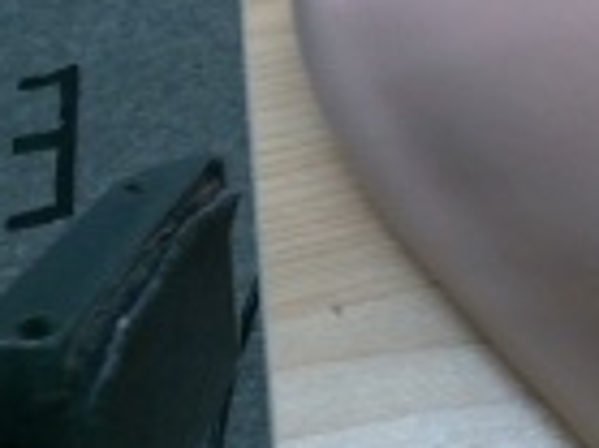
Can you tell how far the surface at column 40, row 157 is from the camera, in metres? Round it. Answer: 1.09 metres
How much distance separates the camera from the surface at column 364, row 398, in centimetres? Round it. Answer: 18 centimetres
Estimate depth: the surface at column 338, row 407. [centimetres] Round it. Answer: 18 centimetres
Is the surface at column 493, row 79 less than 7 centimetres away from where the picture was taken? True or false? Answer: false
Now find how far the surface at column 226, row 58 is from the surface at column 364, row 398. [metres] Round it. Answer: 0.94 metres
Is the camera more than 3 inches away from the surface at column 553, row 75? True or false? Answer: true
